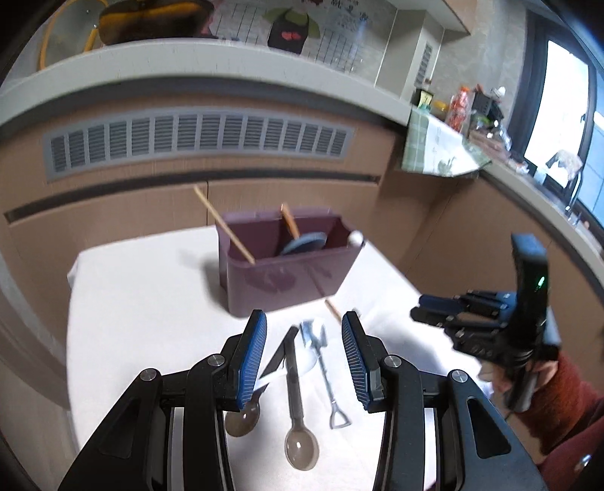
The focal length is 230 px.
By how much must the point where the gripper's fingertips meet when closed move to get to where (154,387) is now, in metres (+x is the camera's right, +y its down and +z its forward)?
(-0.051, 0.011, -0.073)

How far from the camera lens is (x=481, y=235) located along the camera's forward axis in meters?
0.67

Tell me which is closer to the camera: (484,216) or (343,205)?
(343,205)

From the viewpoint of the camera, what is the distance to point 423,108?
81.5cm

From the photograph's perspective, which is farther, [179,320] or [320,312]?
[320,312]

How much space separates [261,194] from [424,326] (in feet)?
1.29

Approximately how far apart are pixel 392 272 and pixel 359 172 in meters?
0.25

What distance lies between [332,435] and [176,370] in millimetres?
190

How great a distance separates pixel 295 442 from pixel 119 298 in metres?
0.29

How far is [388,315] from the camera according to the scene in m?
0.36

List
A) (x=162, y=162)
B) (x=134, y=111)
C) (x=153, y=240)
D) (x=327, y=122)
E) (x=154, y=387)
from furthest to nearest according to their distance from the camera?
(x=327, y=122)
(x=153, y=240)
(x=162, y=162)
(x=134, y=111)
(x=154, y=387)

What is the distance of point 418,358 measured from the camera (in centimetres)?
30.3

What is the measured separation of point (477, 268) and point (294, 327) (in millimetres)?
793

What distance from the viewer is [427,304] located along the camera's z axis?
0.23m

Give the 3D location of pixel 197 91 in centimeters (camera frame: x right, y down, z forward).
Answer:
(-15.3, -23.8, 25.1)

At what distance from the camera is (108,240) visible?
1.016ft

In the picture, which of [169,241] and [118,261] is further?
[169,241]

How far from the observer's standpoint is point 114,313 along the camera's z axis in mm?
233

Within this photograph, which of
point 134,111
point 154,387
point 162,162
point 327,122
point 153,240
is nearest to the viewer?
point 154,387

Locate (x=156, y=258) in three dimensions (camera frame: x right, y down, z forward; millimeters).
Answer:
(-240, 5, 328)

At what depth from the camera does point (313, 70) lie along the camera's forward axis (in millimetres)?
288

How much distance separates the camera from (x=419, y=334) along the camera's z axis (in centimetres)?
34.2

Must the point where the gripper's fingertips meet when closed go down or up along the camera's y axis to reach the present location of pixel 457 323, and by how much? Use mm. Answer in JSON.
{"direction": "down", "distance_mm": 30}

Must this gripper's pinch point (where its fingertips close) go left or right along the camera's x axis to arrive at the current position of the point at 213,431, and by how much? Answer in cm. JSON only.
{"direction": "left", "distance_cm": 2.4}

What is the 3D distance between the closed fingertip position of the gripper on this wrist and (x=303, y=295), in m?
0.20

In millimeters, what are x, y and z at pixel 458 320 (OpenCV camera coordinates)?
(150, 64, 182)

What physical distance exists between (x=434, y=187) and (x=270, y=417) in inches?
35.45
